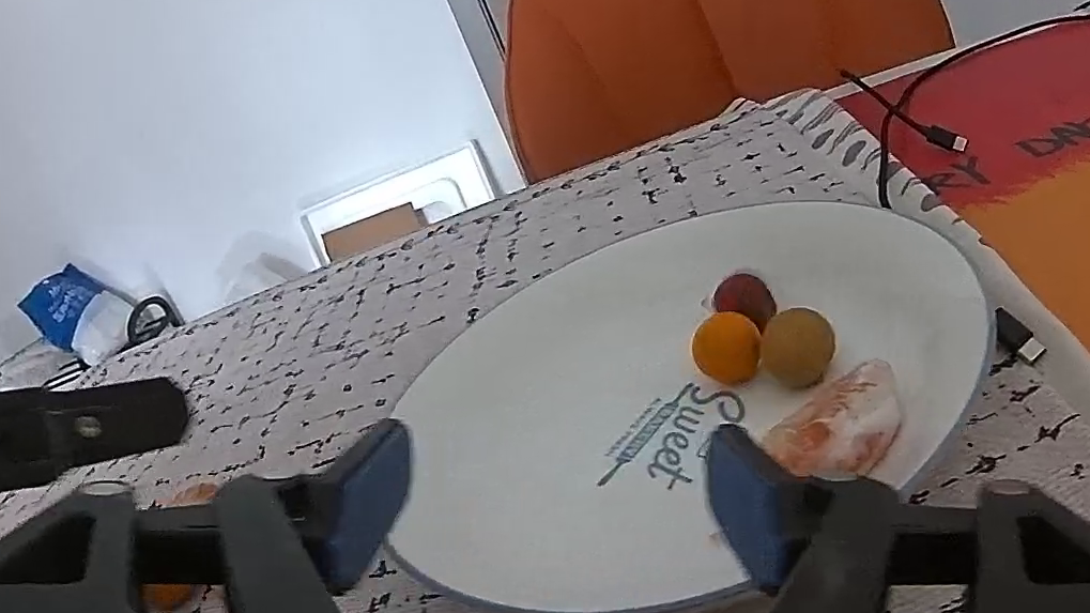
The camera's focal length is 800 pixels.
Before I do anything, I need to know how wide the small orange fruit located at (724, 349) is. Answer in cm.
2.4 cm
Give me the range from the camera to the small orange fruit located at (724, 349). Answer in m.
0.263 m
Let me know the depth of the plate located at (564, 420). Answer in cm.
29.4 cm
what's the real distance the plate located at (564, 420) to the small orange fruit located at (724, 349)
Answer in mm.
69 mm
